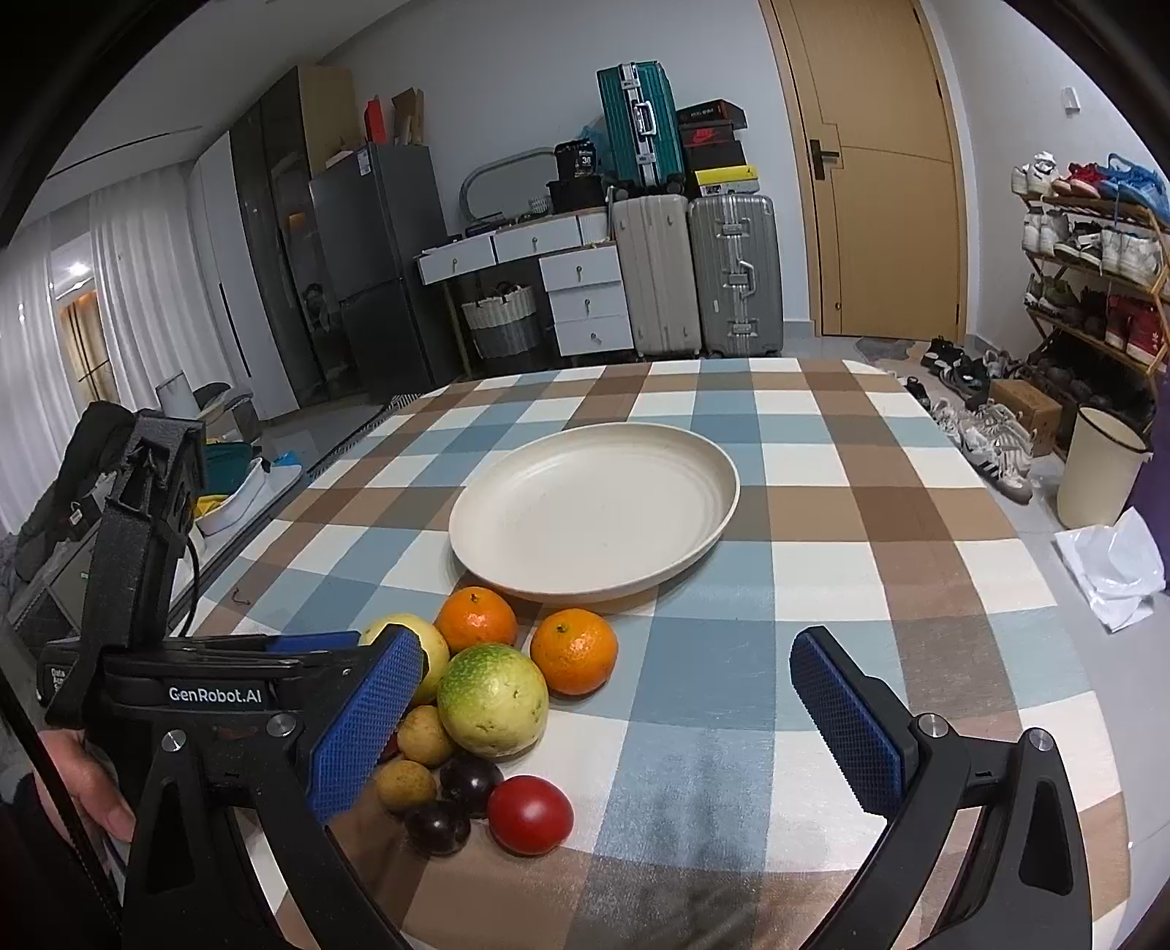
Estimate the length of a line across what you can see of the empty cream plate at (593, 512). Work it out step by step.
Real size ≈ 18.9 cm
Opposite edges: (450, 542), (740, 485)
Apparent size = √((740 − 450)² + (542 − 485)²) = 296 px
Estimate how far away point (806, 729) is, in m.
0.160
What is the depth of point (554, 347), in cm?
217.9
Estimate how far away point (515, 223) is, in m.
1.770
